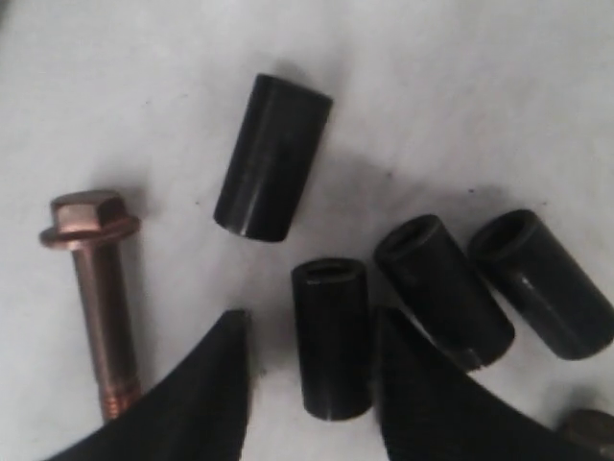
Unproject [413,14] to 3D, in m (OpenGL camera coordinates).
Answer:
(0.024, 0.044, -0.108)

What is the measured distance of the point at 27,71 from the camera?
0.106 metres

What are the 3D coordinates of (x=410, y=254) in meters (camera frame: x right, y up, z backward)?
(0.022, -0.010, -0.104)

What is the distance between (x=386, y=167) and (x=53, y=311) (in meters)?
0.088

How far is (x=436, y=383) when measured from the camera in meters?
0.081

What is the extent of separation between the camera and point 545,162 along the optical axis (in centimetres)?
11.7

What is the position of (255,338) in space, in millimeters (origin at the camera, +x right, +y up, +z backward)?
(-13, -33, -121)

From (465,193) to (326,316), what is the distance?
4.6 centimetres

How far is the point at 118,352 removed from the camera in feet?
0.374

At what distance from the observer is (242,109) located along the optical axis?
0.362 ft

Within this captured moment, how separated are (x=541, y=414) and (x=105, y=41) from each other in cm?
14.5

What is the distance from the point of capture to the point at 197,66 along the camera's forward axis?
10.8 cm

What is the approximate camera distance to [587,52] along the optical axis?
0.112m

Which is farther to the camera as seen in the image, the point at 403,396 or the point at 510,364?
the point at 510,364

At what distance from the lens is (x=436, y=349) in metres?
0.093

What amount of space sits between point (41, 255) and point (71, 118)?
1.32 inches

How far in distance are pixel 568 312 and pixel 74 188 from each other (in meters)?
0.117

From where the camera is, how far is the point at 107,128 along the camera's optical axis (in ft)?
0.358

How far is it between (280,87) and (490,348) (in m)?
0.074

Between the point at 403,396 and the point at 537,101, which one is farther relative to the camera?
the point at 537,101
